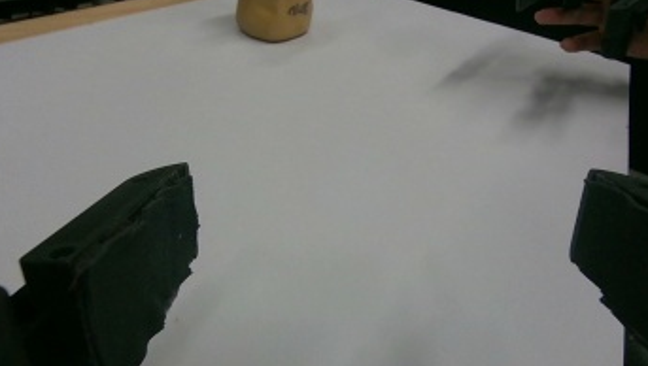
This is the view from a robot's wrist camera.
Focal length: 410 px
The 3D distance between the surface at column 91, row 168 and the surface at column 204, row 212 comes to 80 mm.
The depth of the surface at column 204, row 212 is 235 mm.
From where the picture was taken, the surface at column 74, row 21 is about 475 mm away.
Between the surface at column 259, row 308 and the surface at column 342, row 225, the one closer to the camera is the surface at column 259, row 308.
Of the pair the surface at column 91, row 168 and the surface at column 399, row 44, the one farther out is the surface at column 399, row 44.
From the viewpoint of this photo, the surface at column 306, row 129 is 312 mm away.
